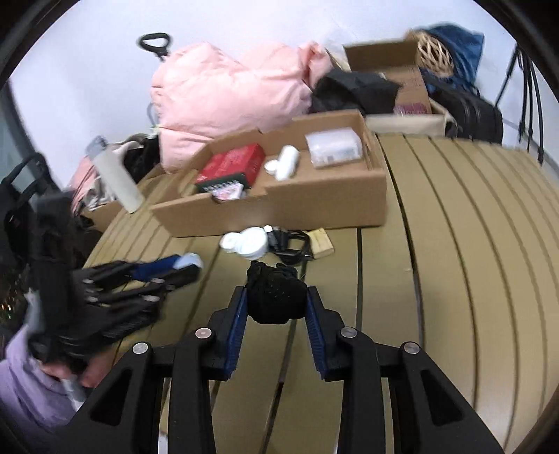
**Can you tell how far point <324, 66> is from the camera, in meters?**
I'd say 0.357 meters.

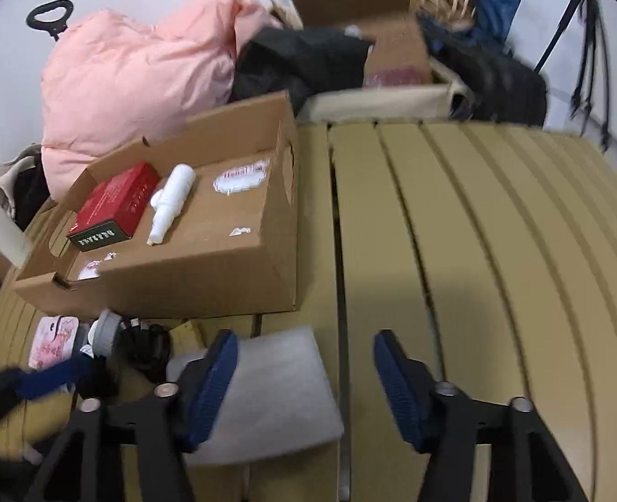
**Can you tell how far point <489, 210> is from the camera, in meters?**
I'd say 0.199 meters.

